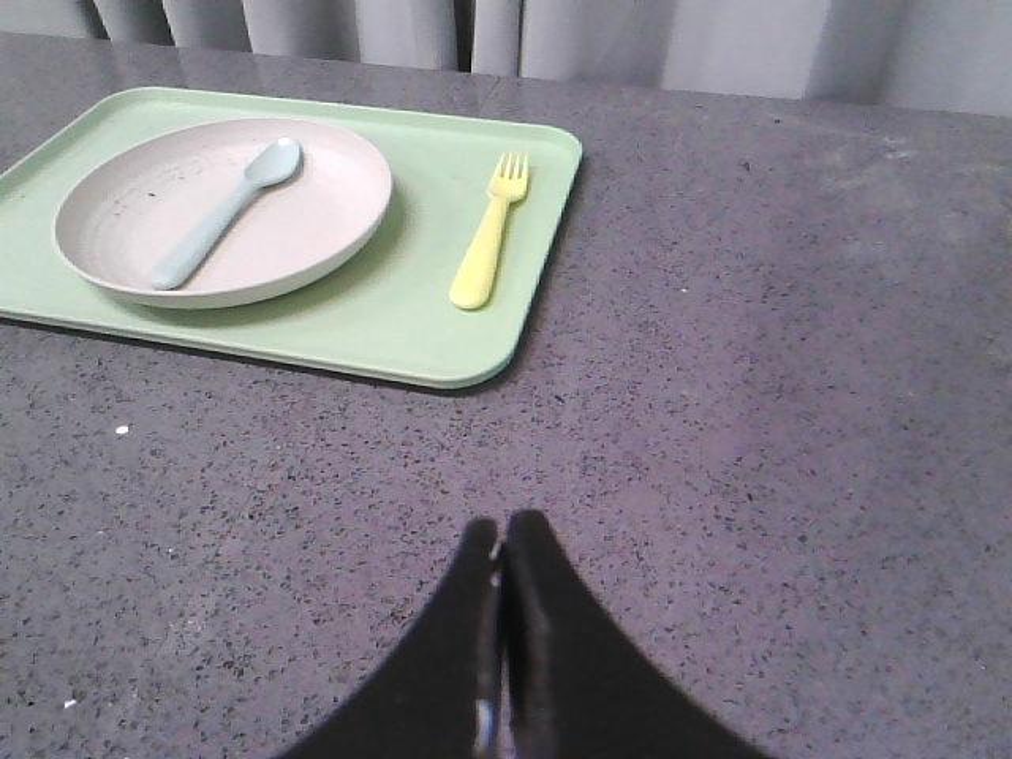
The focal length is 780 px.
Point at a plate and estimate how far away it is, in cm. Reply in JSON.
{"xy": [132, 209], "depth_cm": 49.6}
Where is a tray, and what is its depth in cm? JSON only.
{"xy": [377, 317], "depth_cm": 42.8}
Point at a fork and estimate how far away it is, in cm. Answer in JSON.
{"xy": [508, 185], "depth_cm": 52.0}
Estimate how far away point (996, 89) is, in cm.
58.8
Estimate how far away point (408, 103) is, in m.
0.62
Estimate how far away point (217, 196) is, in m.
0.52
